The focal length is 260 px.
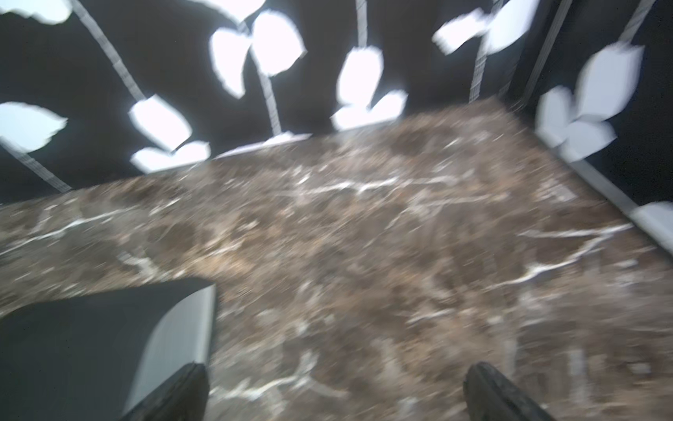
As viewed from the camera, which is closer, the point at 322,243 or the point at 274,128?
the point at 322,243

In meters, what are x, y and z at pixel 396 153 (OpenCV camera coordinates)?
(0.094, -0.084, 0.423)

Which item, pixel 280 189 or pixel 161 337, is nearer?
pixel 161 337

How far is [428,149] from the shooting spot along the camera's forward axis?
421 millimetres

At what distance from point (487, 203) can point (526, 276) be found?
99 mm

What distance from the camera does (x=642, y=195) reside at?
33.6cm

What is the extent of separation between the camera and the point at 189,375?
0.082 metres

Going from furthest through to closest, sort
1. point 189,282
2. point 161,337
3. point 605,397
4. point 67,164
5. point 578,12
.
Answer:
point 67,164 → point 578,12 → point 189,282 → point 161,337 → point 605,397

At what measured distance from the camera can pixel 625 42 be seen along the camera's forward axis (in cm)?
33.1

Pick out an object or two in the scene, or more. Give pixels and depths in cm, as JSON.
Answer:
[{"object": "blade", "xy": [180, 338], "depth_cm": 26.5}]

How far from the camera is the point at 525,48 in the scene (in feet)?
1.507

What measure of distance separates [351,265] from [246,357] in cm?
14.0

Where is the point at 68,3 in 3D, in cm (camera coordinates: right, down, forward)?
(-33.4, -24.0, 33.3)

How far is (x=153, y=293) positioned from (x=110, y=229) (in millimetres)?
140

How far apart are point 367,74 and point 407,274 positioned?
1.057ft

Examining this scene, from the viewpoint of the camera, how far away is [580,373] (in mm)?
224

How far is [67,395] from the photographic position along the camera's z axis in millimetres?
239

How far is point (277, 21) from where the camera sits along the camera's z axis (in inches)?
15.16
